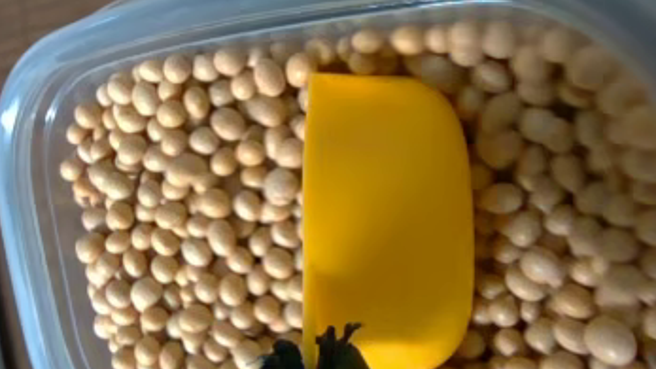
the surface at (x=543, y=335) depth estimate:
11.3 cm
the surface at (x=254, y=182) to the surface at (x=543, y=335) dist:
6.5 cm
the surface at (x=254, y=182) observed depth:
13.5 cm
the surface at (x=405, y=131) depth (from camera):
11.2 cm
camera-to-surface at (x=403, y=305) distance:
11.2 cm
